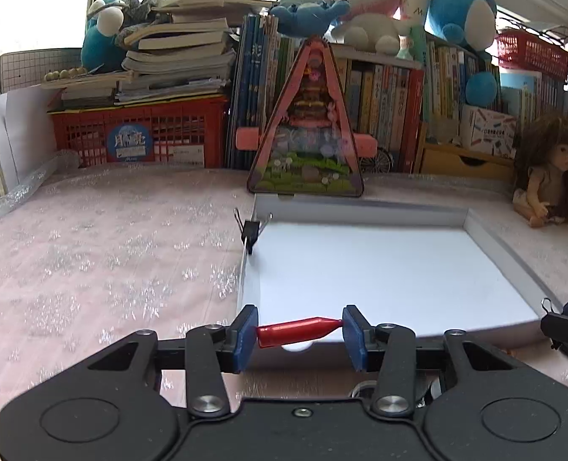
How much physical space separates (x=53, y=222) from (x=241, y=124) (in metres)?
0.365

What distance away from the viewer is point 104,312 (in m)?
0.233

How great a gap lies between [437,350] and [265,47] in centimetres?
54.5

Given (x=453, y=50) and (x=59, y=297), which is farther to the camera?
(x=453, y=50)

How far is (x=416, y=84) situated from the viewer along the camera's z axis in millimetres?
522

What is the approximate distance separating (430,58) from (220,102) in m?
0.444

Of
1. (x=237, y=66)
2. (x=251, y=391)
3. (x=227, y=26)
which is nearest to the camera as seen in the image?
(x=251, y=391)

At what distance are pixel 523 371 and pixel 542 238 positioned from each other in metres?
0.527

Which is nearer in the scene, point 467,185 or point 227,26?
point 227,26

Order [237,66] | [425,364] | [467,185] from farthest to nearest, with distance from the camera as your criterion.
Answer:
[467,185], [237,66], [425,364]

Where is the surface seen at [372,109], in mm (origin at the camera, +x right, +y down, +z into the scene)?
(175, -243, 580)

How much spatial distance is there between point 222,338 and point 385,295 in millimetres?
212

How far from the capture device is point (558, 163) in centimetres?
44.4

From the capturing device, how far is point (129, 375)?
0.066 m

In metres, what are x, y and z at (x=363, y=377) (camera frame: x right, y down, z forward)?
(0.055, 0.103, 0.199)

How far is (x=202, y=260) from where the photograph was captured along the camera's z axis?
1.021ft

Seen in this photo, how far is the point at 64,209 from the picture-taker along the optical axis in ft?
1.298

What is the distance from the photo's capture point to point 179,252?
0.321 meters

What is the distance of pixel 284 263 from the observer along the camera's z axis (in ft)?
1.031

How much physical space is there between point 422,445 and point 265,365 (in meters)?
0.167

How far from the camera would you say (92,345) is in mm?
199

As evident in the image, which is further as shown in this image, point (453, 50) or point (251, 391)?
point (453, 50)

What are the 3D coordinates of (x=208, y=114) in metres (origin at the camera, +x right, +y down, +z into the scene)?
(-0.135, -0.205, 0.520)
